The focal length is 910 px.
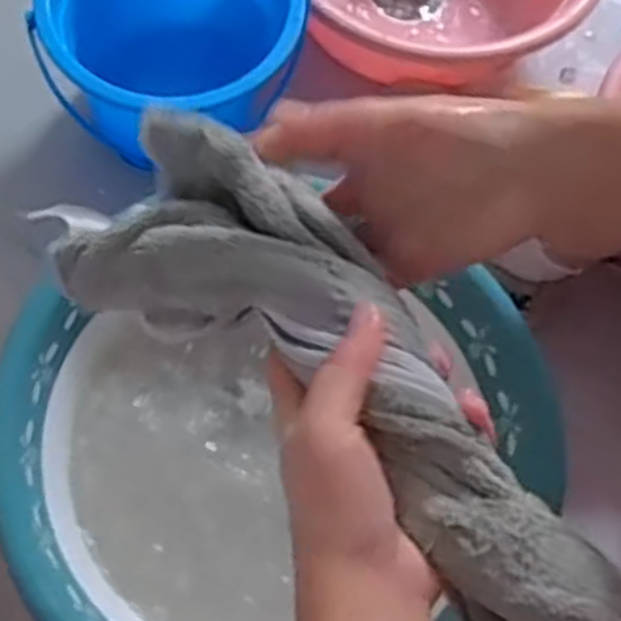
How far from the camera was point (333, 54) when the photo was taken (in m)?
0.841

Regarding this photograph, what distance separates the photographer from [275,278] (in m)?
0.376

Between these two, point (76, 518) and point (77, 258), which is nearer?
point (77, 258)

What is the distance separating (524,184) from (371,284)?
2.81 inches

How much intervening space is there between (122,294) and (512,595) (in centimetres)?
20.6

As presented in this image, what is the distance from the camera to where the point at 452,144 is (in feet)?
1.193

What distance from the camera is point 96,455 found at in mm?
652

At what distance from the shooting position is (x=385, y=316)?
1.199 feet

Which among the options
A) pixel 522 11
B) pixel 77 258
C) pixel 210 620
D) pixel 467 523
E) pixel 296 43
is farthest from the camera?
pixel 522 11

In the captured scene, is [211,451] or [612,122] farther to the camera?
[211,451]

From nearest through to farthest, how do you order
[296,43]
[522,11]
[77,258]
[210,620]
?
[77,258]
[210,620]
[296,43]
[522,11]

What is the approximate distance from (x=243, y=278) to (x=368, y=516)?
112mm

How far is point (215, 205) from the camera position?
39.9 cm

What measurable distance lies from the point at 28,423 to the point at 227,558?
171mm

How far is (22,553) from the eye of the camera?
55.7 centimetres

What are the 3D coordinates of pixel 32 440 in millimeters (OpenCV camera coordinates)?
(-187, 88, 598)

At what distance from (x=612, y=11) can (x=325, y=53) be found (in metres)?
0.288

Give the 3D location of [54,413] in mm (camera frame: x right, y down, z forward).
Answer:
(-194, 78, 674)

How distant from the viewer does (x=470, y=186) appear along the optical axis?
37.5 centimetres

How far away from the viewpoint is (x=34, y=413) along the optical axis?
0.606 m

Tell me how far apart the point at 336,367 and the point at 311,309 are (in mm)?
35

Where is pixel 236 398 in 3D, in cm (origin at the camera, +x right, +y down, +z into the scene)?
(-5.6, 6.7, 68.8)

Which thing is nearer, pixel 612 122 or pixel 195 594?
pixel 612 122
